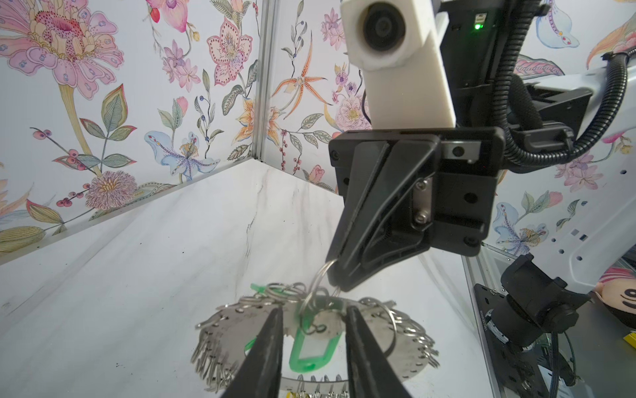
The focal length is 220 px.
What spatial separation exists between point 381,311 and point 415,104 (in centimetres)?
10.8

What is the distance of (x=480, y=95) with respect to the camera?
167 mm

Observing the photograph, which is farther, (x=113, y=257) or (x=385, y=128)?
(x=113, y=257)

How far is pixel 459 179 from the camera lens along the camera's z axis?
0.127 metres

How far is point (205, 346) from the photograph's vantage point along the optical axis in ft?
0.348

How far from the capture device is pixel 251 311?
99 mm

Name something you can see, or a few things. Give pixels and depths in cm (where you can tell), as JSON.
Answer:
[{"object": "green key", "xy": [311, 352], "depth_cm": 10.7}, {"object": "keyring", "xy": [394, 326]}]

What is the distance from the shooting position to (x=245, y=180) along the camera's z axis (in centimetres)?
66.7

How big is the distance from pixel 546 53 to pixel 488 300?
1.675ft

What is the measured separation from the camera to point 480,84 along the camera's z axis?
165 millimetres

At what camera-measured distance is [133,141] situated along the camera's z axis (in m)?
0.470

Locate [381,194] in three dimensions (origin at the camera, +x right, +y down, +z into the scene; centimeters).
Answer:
(3.3, 0.1, 10.9)

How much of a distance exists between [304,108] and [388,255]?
2.290ft

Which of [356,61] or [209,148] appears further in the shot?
[209,148]

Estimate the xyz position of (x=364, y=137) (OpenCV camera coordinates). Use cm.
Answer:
(3.3, -3.5, 14.8)

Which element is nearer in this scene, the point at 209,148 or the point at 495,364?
the point at 495,364

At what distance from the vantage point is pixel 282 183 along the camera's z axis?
0.700 m

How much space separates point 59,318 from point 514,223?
37.33 inches
